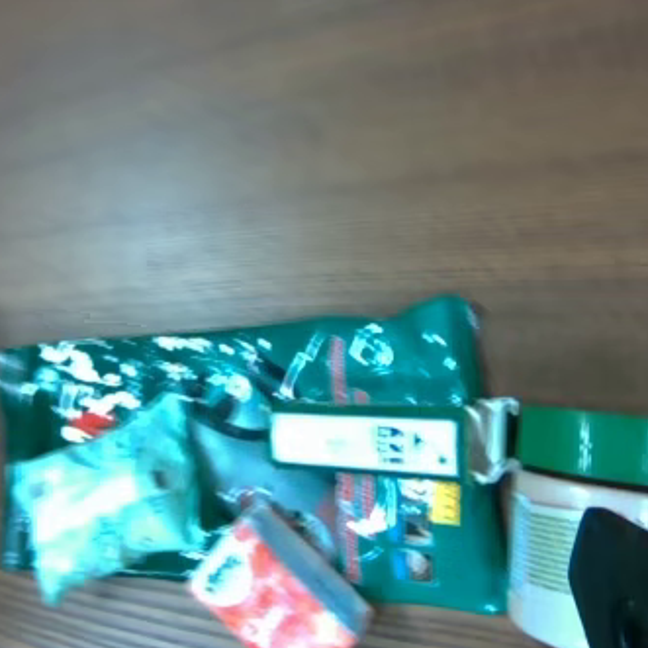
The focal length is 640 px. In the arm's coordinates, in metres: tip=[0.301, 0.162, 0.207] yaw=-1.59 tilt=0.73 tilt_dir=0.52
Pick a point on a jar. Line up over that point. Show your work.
Jar: at (631, 464)
Where the gripper would land: (455, 463)
Error right in the image ≈ 0.060 m
Error up in the image ≈ 0.002 m
Image right, in the arm's axes = (cos(yaw), sin(yaw)) = (cos(-1.59), sin(-1.59)) = (-0.019, -1.000)
Image up, in the arm's axes = (-sin(yaw), cos(yaw)) = (1.000, -0.019)
Move = error right × image right + error up × image up = 0.060 × (-0.019, -1.000) + 0.002 × (1.000, -0.019) = (0.001, -0.060) m
Target = tip + move = (0.301, 0.162) + (0.001, -0.060) = (0.302, 0.102) m
Distance to move = √(0.001² + (-0.060)²) = 0.060 m
Lined up before the move (within 0.02 m)? 0.060 ≥ 0.02, so no
